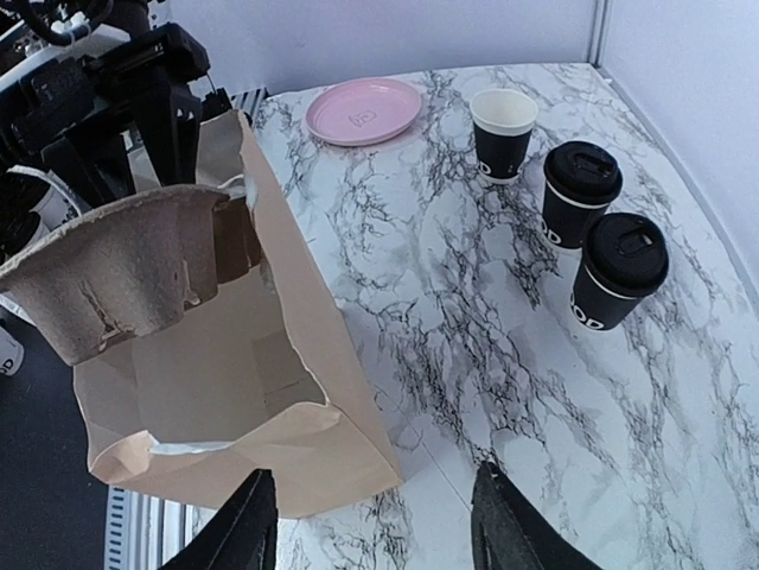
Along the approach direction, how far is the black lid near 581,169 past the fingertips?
Around 32.3 centimetres to go.

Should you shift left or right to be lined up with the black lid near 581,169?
The black lid near 581,169? right.

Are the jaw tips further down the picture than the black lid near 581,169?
Yes.

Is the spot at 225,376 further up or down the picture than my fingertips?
In the picture, the spot at 225,376 appears further up.

